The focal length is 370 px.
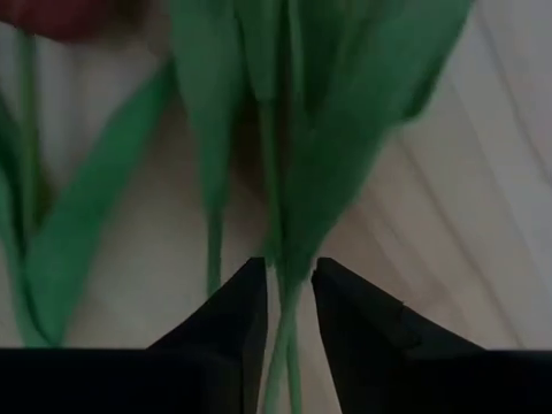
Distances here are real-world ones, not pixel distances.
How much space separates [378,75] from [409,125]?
3.7cm

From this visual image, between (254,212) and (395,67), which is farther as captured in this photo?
(254,212)

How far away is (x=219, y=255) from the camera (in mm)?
122

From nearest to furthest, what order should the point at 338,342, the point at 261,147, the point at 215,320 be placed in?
the point at 215,320 < the point at 338,342 < the point at 261,147

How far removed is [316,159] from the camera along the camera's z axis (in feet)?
0.33

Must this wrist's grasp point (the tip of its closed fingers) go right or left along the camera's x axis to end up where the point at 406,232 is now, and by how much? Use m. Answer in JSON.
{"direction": "right", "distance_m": 0.041}

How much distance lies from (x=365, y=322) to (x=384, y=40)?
64 millimetres

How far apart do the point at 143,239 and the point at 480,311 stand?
13.0cm

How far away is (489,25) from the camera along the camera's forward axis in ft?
0.39

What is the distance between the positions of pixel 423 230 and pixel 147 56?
0.350 ft

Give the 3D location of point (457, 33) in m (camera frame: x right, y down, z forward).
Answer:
(0.046, -0.044, 0.096)

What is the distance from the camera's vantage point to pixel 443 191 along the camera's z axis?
13.1 cm

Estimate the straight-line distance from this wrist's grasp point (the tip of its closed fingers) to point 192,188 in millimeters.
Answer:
41

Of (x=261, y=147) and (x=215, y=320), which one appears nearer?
(x=215, y=320)

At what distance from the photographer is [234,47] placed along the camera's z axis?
9.3cm

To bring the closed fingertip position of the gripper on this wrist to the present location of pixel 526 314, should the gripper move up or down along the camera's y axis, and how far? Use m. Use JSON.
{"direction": "down", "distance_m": 0.024}

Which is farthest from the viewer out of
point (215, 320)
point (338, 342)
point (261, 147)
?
point (261, 147)

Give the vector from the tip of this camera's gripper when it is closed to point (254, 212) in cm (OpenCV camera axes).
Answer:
(-1.2, -1.7, 0.9)

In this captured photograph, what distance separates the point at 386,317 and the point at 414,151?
0.07 m

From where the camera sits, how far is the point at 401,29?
0.09 metres

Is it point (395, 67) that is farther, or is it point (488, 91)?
point (488, 91)

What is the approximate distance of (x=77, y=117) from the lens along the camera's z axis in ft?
0.36

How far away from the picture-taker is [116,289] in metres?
0.12

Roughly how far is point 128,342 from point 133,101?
0.09m

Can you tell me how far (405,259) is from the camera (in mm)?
137

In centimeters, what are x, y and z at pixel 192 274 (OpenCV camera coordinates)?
(-2.9, 2.3, 12.8)

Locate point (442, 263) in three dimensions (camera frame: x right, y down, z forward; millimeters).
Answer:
(61, 21, 139)
